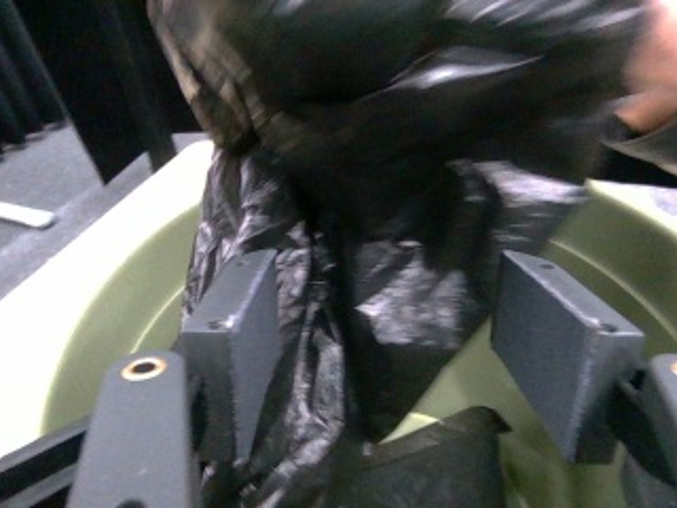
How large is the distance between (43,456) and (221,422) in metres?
0.02

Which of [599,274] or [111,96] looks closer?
[599,274]

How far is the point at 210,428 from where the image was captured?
73 mm

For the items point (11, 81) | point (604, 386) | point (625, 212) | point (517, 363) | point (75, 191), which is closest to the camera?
point (604, 386)

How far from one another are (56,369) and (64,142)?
2477 mm

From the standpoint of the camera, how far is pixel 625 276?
0.595 ft

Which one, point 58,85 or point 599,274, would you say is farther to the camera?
point 58,85

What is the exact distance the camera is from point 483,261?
126 millimetres

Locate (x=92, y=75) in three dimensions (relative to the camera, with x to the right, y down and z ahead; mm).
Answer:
(-748, -544, 1392)

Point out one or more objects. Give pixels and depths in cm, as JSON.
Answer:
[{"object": "bag", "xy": [373, 263], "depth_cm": 12.9}]

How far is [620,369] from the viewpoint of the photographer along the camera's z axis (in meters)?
0.07

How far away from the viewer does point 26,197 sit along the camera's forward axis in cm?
183.1

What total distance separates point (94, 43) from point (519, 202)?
5.225ft

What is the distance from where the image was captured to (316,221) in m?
0.14

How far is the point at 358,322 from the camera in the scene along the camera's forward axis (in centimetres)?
12.6

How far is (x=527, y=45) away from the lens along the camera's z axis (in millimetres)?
102

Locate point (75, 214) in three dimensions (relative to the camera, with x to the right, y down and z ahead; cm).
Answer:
(-97.9, -14.5, 170.9)

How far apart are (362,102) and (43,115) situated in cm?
268.8
